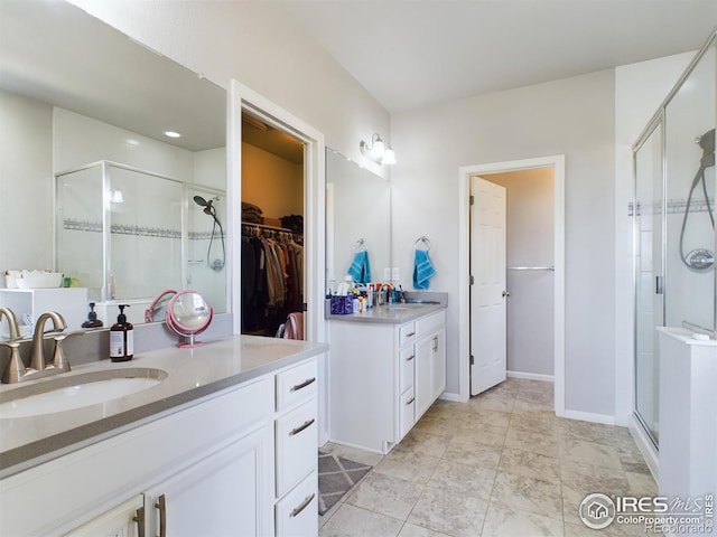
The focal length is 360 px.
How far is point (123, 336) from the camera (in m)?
1.192
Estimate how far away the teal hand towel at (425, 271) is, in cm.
330.5
